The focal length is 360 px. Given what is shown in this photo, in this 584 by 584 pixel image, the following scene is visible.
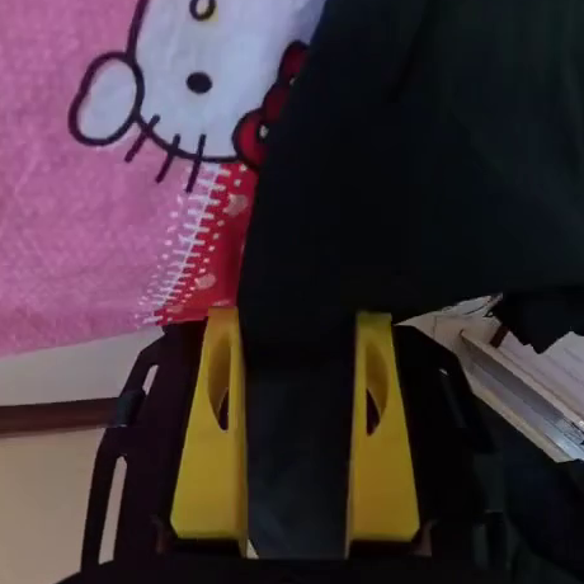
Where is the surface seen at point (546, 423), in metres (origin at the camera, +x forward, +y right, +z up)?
(1.505, 1.344, -0.675)

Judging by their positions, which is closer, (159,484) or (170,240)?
(159,484)

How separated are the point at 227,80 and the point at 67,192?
1.71 inches

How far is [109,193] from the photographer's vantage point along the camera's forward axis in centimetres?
7.5

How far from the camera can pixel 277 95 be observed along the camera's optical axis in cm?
8.1

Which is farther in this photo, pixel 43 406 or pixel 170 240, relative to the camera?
pixel 43 406

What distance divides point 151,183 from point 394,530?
0.300ft

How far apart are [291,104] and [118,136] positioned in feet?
0.133

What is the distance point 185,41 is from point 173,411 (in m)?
0.085

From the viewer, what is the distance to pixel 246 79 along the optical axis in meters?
0.076

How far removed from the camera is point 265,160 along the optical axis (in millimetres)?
86

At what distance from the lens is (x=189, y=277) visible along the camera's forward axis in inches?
4.10

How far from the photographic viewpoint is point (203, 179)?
8.5 cm

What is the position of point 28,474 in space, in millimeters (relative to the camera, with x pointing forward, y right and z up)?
(537, -530, -349)

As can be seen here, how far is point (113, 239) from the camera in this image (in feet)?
0.273

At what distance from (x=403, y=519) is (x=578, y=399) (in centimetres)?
234.3

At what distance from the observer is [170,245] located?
9.3cm

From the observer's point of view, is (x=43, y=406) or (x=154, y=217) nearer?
(x=154, y=217)

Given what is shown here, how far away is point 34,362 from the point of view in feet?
1.992

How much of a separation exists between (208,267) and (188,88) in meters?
0.052

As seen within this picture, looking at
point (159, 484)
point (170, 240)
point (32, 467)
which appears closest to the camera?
point (159, 484)

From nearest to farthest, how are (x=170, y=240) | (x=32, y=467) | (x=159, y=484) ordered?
(x=159, y=484), (x=170, y=240), (x=32, y=467)

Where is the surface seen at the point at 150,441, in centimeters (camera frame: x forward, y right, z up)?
(7.5, -3.3, -3.4)
